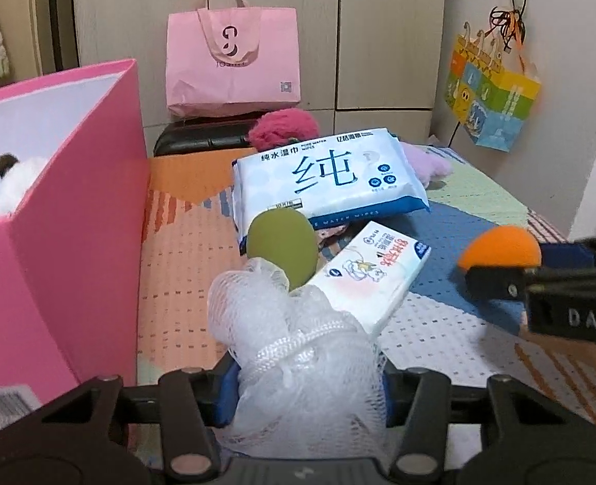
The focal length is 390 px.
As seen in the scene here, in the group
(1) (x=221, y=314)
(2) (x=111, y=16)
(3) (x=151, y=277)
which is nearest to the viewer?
(1) (x=221, y=314)

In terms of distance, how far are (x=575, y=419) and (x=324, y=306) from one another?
0.303 feet

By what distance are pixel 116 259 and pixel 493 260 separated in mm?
198

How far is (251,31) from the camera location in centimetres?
81.7

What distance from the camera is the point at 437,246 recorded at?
0.253m

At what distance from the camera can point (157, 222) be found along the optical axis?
10.75 inches

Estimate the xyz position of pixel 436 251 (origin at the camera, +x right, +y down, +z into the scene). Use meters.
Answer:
(0.094, 0.005, 0.250)

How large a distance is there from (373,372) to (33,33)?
4.009 feet

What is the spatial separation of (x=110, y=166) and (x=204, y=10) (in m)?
0.823

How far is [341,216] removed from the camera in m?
0.237

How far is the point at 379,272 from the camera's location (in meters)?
0.199

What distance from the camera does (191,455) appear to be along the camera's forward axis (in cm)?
5.9

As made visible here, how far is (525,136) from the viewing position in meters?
0.767

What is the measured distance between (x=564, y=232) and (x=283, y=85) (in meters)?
0.715

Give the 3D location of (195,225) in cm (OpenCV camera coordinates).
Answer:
(-7.3, -1.3, 27.1)

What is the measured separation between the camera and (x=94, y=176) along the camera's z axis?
0.140 metres

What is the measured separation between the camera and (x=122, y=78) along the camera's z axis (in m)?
0.210

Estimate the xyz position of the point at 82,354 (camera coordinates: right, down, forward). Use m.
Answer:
(-0.065, 0.033, 0.099)

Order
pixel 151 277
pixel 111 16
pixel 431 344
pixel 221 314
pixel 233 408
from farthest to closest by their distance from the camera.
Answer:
1. pixel 111 16
2. pixel 151 277
3. pixel 431 344
4. pixel 221 314
5. pixel 233 408

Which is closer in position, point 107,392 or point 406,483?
point 406,483

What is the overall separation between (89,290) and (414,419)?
108 mm

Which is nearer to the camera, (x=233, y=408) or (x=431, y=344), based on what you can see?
(x=233, y=408)

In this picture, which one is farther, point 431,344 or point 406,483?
point 431,344
